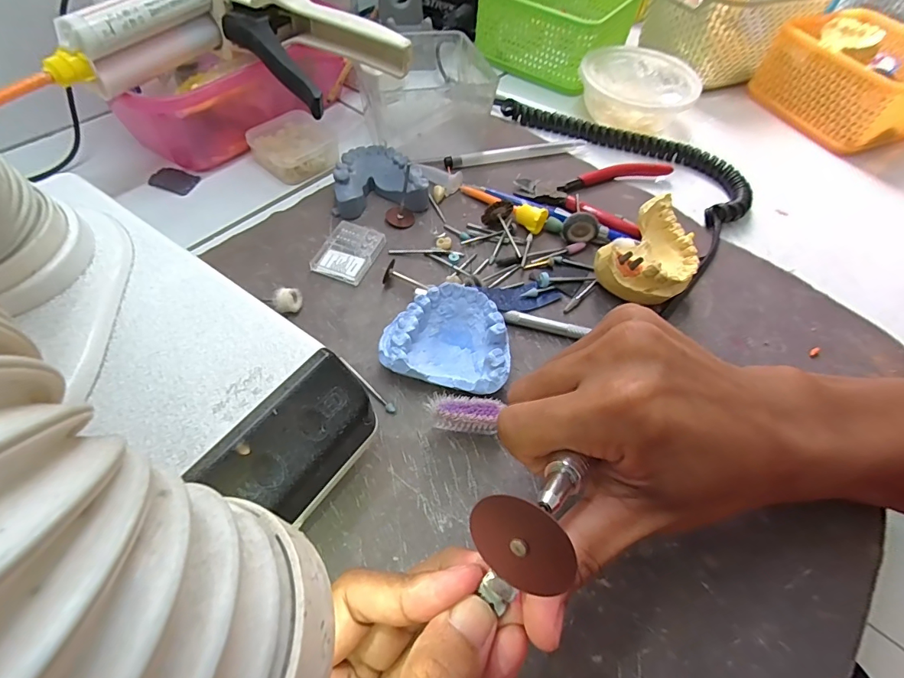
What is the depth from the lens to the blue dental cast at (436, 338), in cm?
25.3
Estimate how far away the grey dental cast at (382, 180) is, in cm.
33.0
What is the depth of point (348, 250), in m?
0.298
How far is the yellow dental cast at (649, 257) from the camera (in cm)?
29.4
